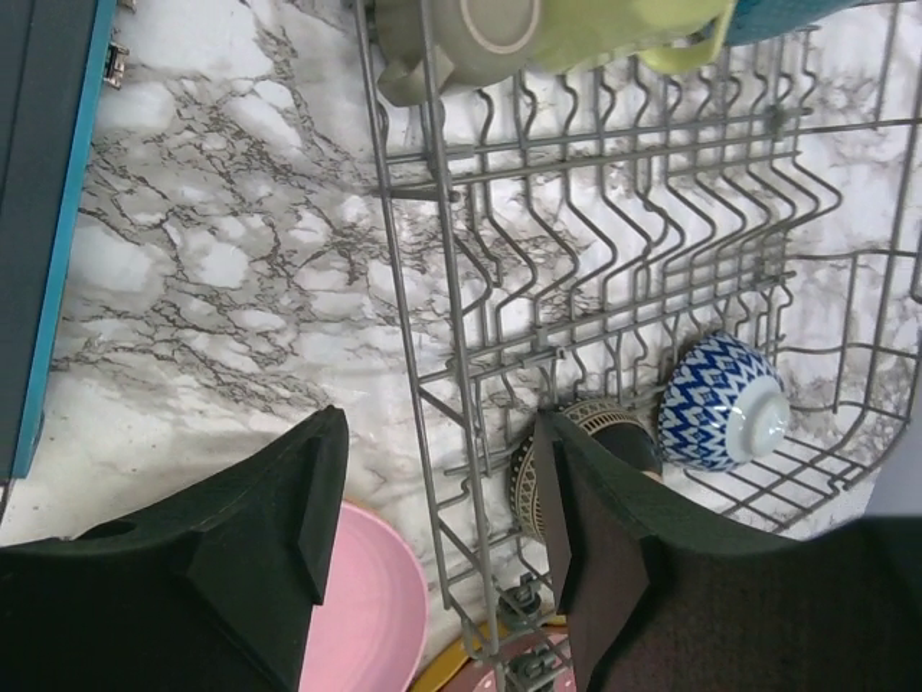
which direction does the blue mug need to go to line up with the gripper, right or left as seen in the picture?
left
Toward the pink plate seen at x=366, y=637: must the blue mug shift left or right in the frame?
left
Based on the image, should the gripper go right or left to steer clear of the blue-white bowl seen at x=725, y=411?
left
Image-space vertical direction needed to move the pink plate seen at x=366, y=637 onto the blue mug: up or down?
up
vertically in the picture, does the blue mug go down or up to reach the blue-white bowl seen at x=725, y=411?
down
